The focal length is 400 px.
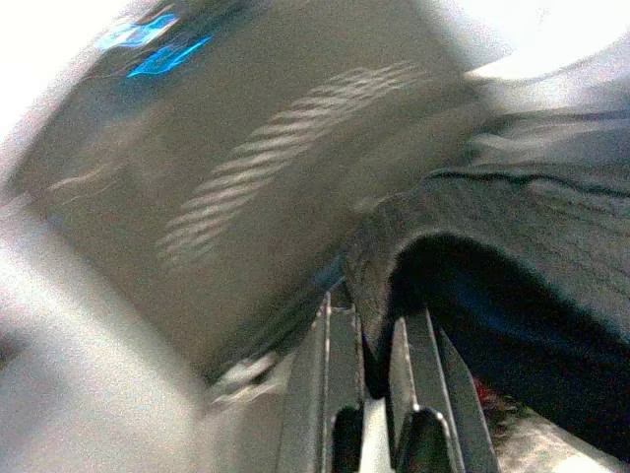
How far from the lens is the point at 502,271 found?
80 millimetres

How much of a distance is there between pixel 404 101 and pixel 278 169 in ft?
0.47

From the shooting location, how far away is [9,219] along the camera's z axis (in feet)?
1.09

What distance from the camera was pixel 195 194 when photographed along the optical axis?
13.69 inches

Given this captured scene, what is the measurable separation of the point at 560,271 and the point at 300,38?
0.33 metres

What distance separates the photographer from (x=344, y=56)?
0.36m

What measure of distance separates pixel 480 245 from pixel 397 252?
17 millimetres

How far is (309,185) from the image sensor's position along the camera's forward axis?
0.37 metres

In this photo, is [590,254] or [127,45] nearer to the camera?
[590,254]

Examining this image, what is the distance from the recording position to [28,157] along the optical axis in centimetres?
32.2

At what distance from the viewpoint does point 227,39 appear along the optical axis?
337 millimetres

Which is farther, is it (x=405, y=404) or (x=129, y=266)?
(x=129, y=266)

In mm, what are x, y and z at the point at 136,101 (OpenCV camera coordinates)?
(-150, -112, 329)

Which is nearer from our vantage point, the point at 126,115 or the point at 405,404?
the point at 405,404

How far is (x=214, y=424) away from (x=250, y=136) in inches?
10.36

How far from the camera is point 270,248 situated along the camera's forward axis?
366 millimetres

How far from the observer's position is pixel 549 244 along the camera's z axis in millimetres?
83

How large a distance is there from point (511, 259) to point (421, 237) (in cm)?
1.8

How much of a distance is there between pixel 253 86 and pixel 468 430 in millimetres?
337

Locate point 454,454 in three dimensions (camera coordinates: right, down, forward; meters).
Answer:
(0.022, 0.035, 0.062)

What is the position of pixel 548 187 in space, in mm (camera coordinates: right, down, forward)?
(57, -11, 94)
